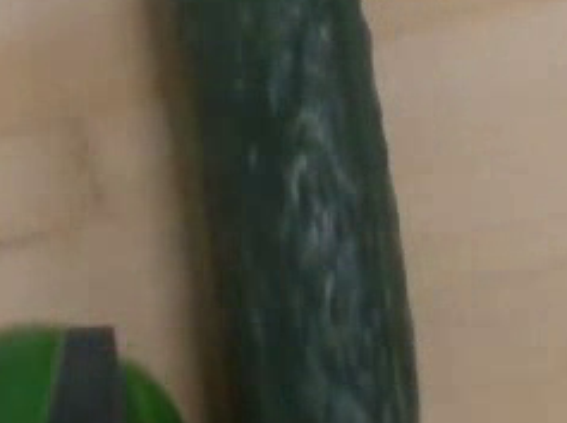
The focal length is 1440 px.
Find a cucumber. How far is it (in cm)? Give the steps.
Location: (305, 247)
Edge pixels: (204, 183), (386, 159)
Size in the image = √((386 − 204)² + (183 − 159)²) = 184 px
True size ≈ 3.6 cm
Depth = focal length × true size ÷ size in the image = 1440 × 3.6 ÷ 184 = 28.2 cm
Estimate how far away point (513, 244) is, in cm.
31.2
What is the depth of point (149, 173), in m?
0.321
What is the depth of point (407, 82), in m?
0.326
